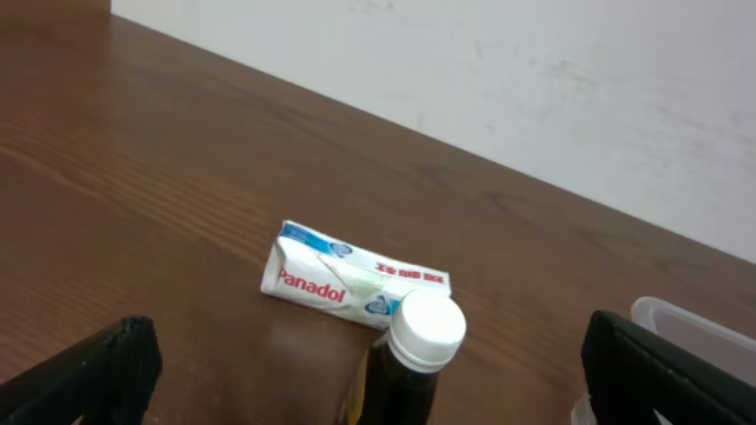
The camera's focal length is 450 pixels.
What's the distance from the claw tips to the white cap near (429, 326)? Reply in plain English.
Close to 9.8cm.

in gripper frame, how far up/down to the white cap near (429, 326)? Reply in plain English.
Move the gripper 6.4cm down.

